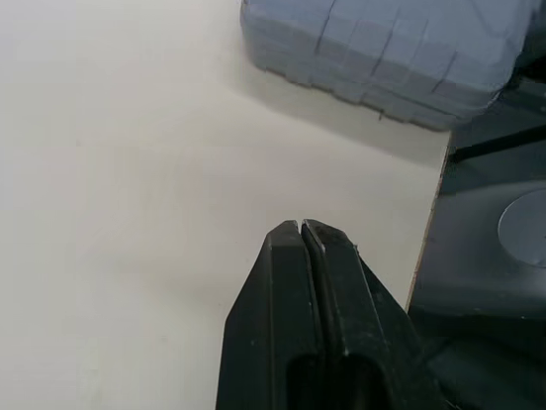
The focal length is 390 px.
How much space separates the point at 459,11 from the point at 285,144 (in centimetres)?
8.9

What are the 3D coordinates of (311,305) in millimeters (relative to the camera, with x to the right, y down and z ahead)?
(6, 17, 65)

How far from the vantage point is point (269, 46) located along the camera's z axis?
16.5 centimetres

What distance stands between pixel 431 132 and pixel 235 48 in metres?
0.105

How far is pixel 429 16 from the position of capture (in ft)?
0.501

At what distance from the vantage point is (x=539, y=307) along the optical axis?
0.246 metres

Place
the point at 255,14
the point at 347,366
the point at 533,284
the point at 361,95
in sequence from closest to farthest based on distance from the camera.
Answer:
1. the point at 347,366
2. the point at 255,14
3. the point at 361,95
4. the point at 533,284

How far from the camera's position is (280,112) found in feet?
0.605

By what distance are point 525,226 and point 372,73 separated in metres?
0.174

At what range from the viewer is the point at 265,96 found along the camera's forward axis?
185 millimetres

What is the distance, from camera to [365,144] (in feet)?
0.610

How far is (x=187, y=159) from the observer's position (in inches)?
7.02

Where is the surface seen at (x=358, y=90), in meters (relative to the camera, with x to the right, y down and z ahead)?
(0.038, -0.051, 0.173)

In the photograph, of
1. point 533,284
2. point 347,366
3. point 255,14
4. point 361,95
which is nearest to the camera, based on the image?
point 347,366

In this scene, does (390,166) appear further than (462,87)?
Yes

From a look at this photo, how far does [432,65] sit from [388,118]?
0.040 meters

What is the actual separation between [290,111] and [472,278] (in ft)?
0.596

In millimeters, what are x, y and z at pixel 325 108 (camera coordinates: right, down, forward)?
(25, -46, 187)

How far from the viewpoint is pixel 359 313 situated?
62 millimetres

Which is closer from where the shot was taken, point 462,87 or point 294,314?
point 294,314

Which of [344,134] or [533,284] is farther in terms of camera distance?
[533,284]

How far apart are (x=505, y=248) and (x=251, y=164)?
7.47 inches

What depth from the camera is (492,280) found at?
0.260m
